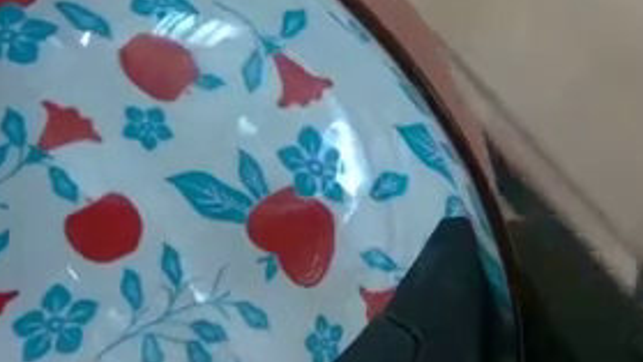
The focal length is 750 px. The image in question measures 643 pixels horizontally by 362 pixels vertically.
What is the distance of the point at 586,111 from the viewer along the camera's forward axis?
1.191ft

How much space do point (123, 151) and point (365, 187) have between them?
2.00 inches

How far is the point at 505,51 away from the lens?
376 mm

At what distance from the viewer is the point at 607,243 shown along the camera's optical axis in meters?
0.382

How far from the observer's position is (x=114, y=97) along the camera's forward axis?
0.492 feet

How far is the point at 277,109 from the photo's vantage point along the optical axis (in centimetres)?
14.0

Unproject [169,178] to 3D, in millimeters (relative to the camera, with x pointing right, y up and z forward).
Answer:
(-30, 1, 154)

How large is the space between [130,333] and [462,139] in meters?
0.097

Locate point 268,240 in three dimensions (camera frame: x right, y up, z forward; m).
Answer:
(-0.010, -0.011, 0.151)

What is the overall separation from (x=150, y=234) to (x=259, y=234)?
0.023 metres

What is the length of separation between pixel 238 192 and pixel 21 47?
1.92 inches

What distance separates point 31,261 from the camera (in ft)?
0.521

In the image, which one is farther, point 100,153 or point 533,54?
point 533,54

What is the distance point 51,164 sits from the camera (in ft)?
0.514

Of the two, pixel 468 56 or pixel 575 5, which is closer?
pixel 575 5

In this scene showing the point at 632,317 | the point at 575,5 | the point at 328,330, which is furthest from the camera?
the point at 575,5

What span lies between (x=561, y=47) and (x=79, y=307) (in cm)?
27.6

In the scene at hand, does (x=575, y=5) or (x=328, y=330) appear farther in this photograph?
(x=575, y=5)

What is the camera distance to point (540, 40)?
363 mm

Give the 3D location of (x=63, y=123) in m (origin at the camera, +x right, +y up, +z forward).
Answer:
(-0.050, 0.012, 0.154)

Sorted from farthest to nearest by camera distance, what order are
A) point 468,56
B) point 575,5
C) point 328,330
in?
point 468,56 > point 575,5 > point 328,330

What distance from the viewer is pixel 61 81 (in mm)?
150

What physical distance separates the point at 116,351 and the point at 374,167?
0.065m
